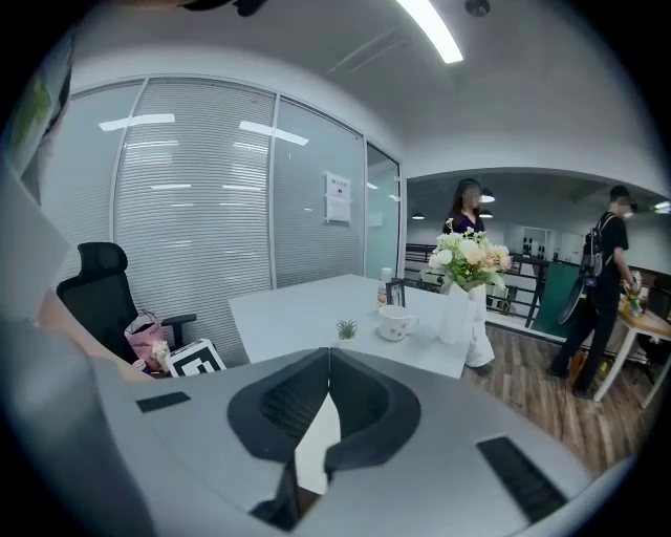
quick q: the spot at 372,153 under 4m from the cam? Yes.
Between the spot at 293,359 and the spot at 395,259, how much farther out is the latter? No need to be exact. Approx. 2.3m.
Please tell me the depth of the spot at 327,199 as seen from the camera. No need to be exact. Approx. 1.4m.
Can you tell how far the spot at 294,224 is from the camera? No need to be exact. Approx. 1.2m.
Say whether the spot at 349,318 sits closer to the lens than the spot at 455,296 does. No.
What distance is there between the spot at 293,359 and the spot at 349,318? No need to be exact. Approx. 0.6m.
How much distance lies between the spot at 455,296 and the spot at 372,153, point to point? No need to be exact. Approx. 2.1m.
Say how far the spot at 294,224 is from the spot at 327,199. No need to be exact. Approx. 0.4m.
